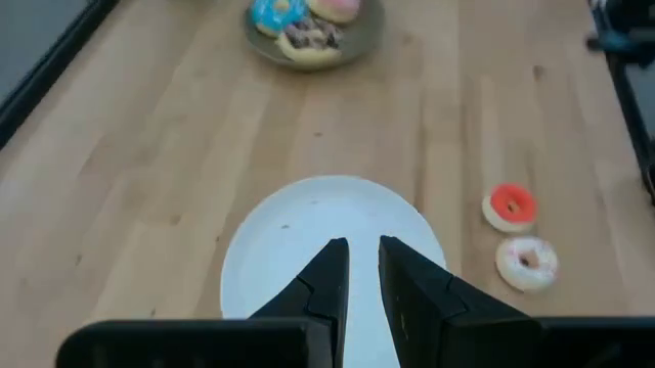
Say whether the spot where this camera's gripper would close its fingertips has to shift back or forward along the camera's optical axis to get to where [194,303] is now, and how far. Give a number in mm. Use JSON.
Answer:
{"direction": "forward", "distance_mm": 190}

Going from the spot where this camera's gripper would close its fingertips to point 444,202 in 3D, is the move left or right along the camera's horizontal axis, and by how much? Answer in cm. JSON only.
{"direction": "right", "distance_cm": 10.8}

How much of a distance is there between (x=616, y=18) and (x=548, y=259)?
45.0 cm

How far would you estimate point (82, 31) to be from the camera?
1.569 ft

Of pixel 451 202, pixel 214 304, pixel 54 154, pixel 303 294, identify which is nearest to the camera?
pixel 303 294

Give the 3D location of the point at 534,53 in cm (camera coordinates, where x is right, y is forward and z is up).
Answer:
(27.9, 44.7, 18.2)

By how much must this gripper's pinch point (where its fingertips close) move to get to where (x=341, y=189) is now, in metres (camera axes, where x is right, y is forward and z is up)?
(0.001, 0.230, 0.017)

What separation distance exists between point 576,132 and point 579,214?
4.30 inches

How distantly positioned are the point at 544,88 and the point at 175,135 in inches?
18.23

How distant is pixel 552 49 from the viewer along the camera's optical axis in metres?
0.45

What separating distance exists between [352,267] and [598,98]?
37.6cm

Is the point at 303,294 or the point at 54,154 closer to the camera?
the point at 303,294

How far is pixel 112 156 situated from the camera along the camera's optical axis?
0.38 m

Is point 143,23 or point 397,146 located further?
point 143,23

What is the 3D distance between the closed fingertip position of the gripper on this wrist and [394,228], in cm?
21.7

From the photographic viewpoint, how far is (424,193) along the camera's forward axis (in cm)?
34.8

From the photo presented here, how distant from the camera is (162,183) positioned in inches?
14.29

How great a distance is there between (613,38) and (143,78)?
2.135ft

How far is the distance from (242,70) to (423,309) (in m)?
0.44

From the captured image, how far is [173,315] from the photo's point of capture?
296mm

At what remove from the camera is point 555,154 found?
1.209 ft

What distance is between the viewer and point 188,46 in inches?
18.59

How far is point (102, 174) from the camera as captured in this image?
37.0 cm

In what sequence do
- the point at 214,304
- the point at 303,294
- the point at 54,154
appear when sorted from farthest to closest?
the point at 54,154 > the point at 214,304 > the point at 303,294

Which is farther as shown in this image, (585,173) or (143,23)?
(143,23)

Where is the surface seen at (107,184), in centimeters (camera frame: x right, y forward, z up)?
(-24.6, 36.4, 0.3)

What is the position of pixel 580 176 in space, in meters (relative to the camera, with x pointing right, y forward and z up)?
(0.271, 0.355, 0.012)
